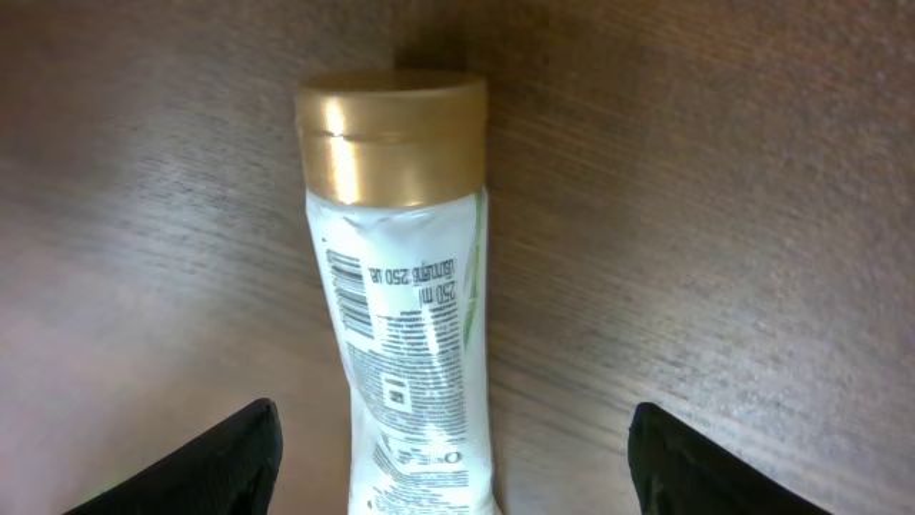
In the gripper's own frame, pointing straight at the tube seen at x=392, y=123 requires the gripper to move up.
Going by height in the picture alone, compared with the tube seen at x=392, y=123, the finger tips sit lower.
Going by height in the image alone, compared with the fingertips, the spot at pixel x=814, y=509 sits lower.
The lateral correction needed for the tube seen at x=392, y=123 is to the left.
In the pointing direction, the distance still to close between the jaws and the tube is 0.035 m.
